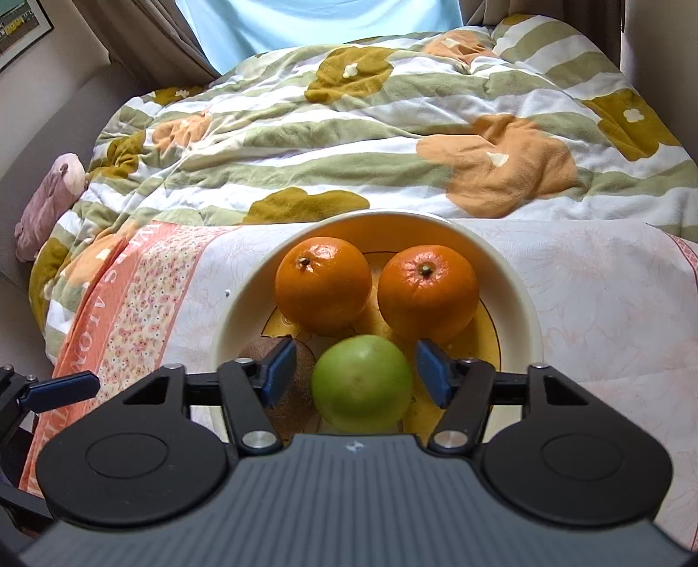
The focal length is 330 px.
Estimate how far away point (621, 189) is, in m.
0.390
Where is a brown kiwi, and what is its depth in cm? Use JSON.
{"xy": [301, 393], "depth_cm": 16.5}
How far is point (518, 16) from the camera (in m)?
0.655
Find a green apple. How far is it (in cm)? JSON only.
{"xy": [362, 384], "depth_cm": 12.5}
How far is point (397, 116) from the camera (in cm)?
62.0
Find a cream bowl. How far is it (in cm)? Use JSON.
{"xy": [244, 305], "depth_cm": 22.0}
